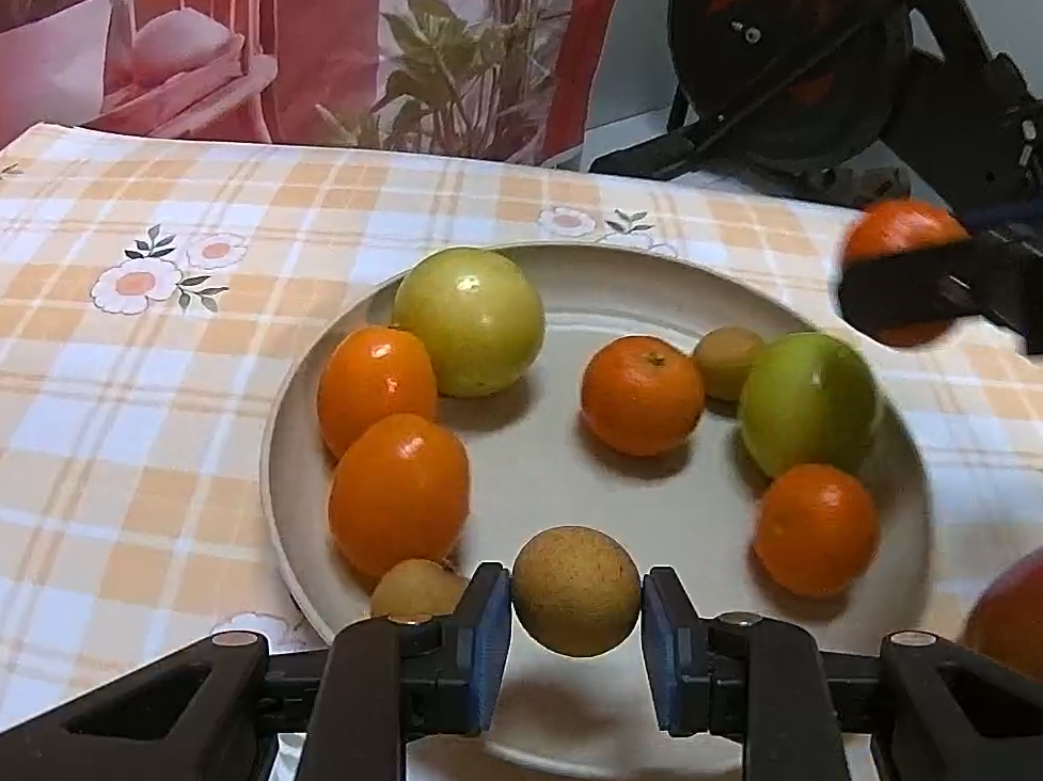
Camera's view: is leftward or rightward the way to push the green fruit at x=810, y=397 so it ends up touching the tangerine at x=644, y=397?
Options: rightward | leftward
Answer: leftward
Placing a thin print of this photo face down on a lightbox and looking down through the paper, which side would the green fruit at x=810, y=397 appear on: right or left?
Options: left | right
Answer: left
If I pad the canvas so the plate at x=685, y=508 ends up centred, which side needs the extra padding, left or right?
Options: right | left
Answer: right
